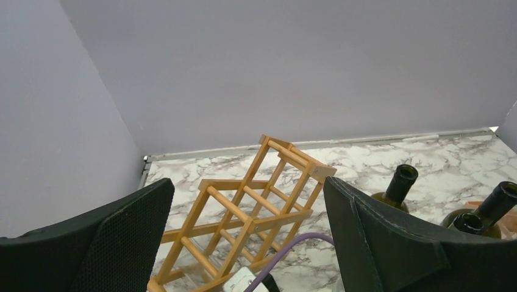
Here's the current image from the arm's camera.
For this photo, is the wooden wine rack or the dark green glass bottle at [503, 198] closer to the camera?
In the comparison between the wooden wine rack and the dark green glass bottle at [503, 198], the closer to the camera is the dark green glass bottle.
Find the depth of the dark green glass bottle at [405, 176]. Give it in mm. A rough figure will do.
The dark green glass bottle at [405, 176] lies at roughly 373 millimeters from the camera.
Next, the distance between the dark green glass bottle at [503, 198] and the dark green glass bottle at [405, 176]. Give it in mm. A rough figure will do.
The dark green glass bottle at [405, 176] lies at a distance from the dark green glass bottle at [503, 198] of about 123 millimeters.
